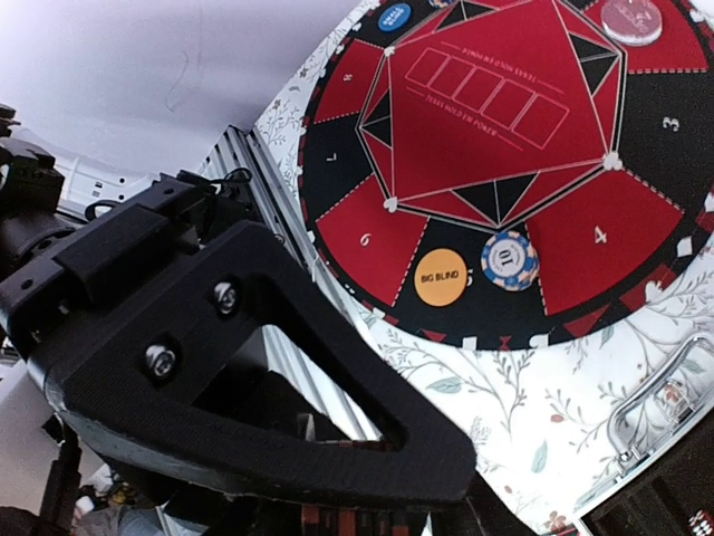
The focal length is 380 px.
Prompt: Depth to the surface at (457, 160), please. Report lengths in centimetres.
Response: 33.0 centimetres

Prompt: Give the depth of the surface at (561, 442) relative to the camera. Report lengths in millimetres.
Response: 234 millimetres

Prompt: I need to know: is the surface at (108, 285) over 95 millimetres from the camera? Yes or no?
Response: no

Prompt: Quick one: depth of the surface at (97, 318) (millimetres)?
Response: 62 millimetres

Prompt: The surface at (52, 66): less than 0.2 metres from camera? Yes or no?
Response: no

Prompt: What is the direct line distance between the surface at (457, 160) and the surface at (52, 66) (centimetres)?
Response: 58.0 centimetres

